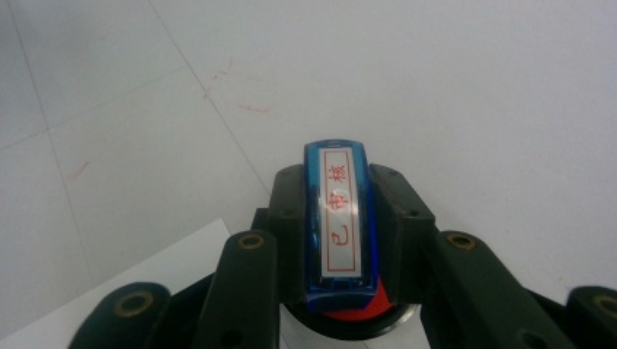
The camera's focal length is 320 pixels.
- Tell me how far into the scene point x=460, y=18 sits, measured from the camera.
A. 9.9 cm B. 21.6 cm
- B
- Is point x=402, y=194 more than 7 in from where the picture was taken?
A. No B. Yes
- A
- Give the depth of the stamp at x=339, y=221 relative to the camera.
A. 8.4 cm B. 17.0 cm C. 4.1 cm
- A
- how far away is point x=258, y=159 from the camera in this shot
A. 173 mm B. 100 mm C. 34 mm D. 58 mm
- A
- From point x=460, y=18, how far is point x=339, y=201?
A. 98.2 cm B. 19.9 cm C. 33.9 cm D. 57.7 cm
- B
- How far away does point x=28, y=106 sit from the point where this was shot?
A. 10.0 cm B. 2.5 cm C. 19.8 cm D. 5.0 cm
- C
